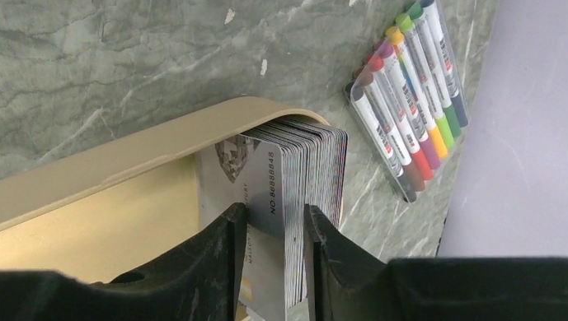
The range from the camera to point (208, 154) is 16.6 cm.
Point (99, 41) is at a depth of 14.1 cm.
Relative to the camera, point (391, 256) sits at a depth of 35.5 cm.
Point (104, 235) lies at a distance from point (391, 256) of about 27.8 cm.
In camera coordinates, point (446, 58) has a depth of 27.5 cm.
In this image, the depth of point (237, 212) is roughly 13.1 cm.
